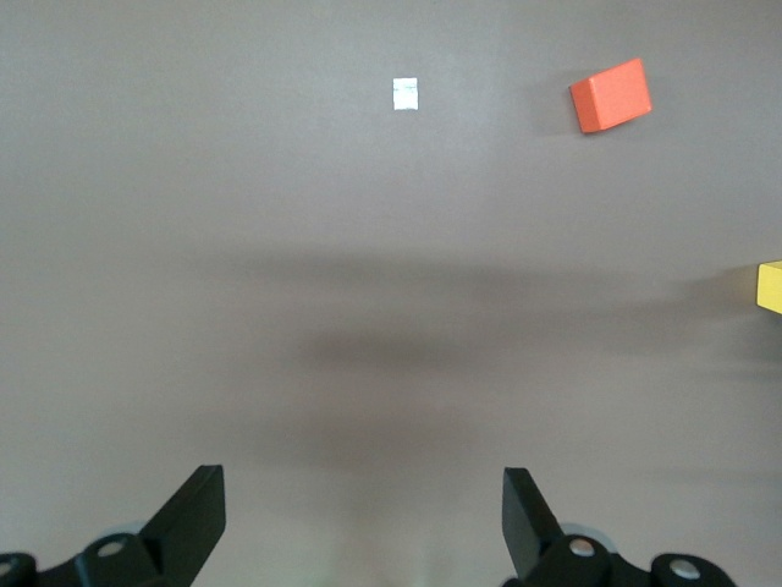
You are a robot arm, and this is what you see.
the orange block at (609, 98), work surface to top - 1.6 inches
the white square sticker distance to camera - 18.6 inches
